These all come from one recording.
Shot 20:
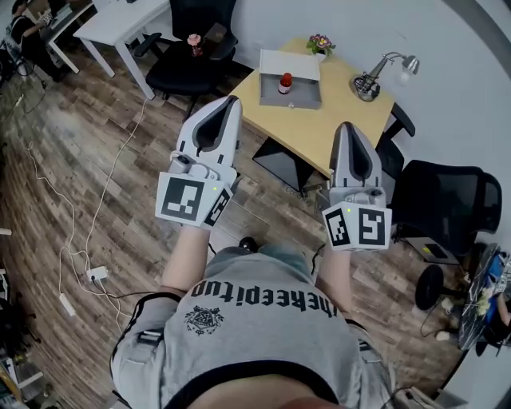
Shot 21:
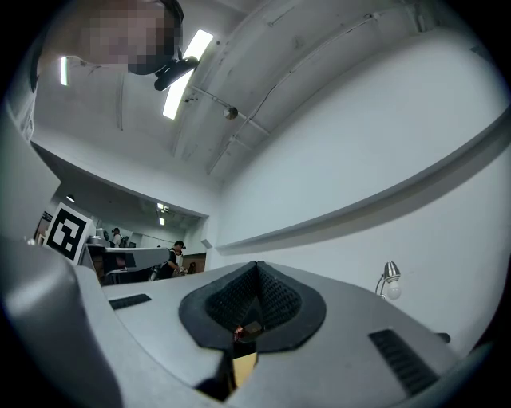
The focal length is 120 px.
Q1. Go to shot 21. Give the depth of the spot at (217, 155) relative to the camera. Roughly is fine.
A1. The spot at (217, 155) sits about 2.5 m away.

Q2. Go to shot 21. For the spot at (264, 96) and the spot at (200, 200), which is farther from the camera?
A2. I think the spot at (200, 200).

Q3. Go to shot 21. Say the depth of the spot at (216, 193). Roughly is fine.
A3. 2.8 m from the camera.

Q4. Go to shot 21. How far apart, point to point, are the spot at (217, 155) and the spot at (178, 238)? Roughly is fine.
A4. I'd say 5.4 m.

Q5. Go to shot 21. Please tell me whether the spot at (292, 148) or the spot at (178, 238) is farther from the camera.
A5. That's the spot at (178, 238).

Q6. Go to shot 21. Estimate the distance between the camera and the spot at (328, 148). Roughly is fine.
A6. Looks like 0.9 m.

